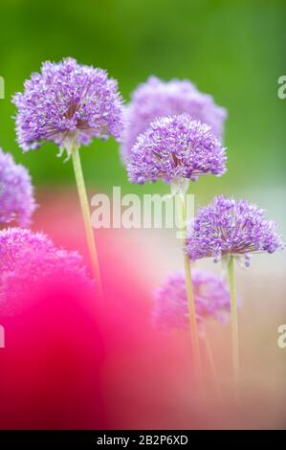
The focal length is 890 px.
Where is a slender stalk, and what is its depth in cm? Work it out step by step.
Position in the image: (191, 301)
Edge pixels: (180, 195), (199, 383)
Span in the image = √((199 − 180)² + (383 − 195)²) = 189 px
Real span ≈ 18.0 cm
Distance from the camera = focal length × real span ÷ span in the image = 890 × 18.0 ÷ 189 = 84.8 cm
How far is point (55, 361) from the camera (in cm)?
76.3
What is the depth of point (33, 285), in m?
0.769
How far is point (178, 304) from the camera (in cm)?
89.2
